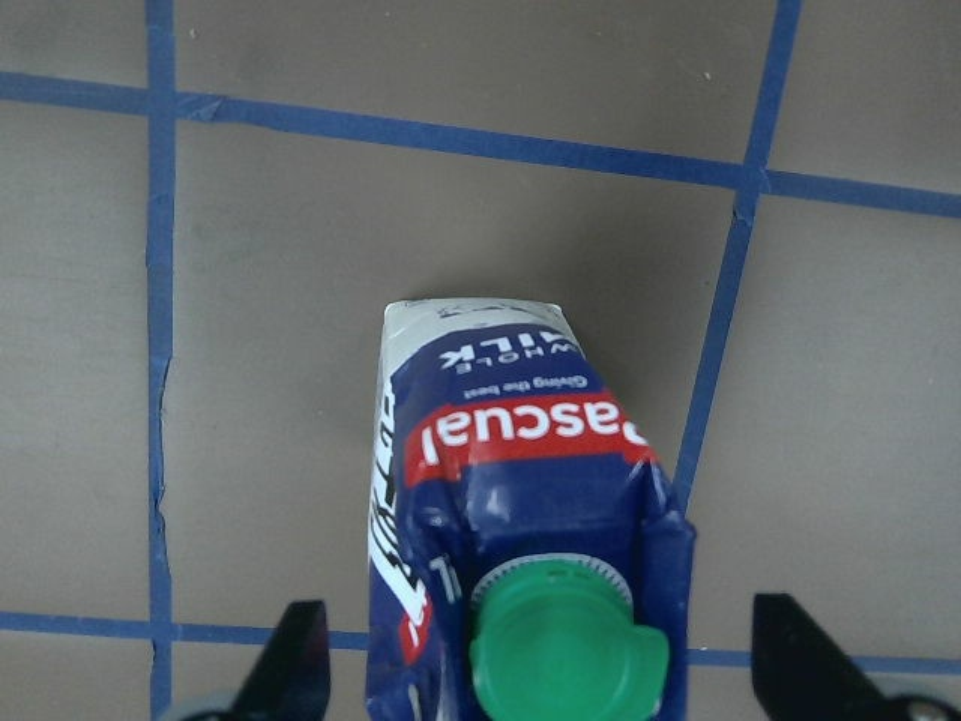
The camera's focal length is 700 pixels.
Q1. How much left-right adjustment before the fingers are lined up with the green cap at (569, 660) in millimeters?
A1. 3 millimetres to the right

